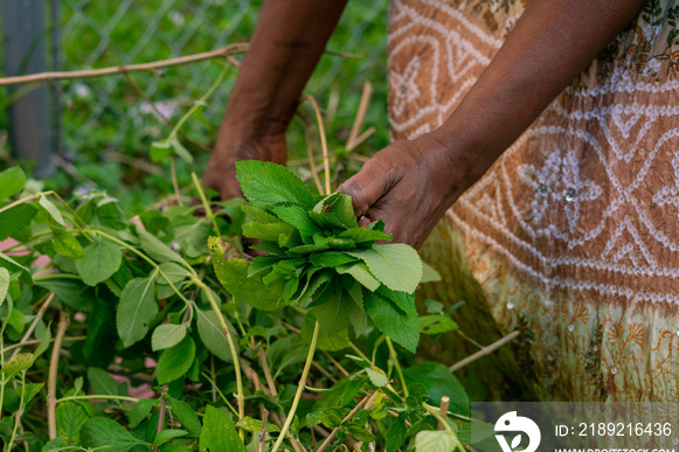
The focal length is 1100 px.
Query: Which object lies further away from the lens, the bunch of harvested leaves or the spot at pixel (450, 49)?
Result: The spot at pixel (450, 49).
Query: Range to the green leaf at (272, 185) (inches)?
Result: Approx. 38.2 in.
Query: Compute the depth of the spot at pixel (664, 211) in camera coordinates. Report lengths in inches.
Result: Approx. 44.5 in.
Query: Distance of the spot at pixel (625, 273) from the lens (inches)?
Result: Approx. 45.7 in.
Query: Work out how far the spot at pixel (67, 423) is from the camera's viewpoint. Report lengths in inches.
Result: Approx. 42.2 in.
